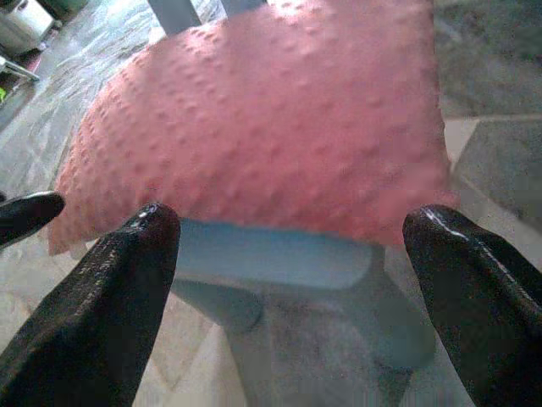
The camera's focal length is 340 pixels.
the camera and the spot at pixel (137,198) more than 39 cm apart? No.
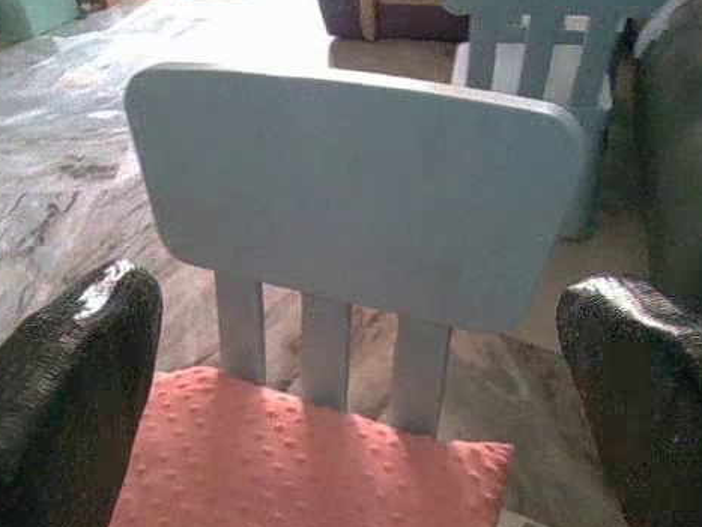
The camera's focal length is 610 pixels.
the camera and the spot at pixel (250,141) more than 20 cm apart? Yes.
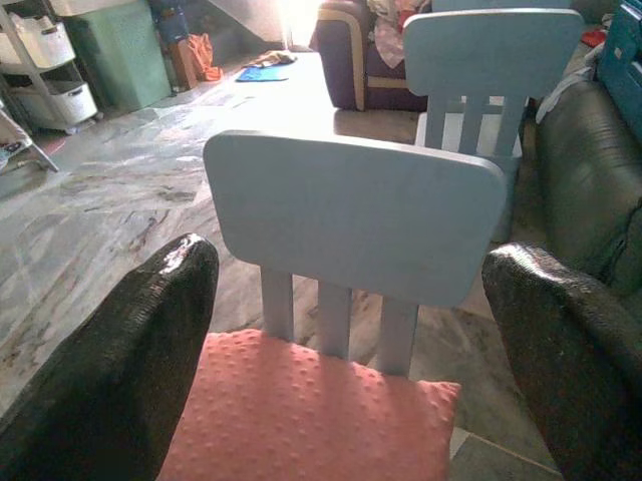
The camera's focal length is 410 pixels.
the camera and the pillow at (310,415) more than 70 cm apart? No.
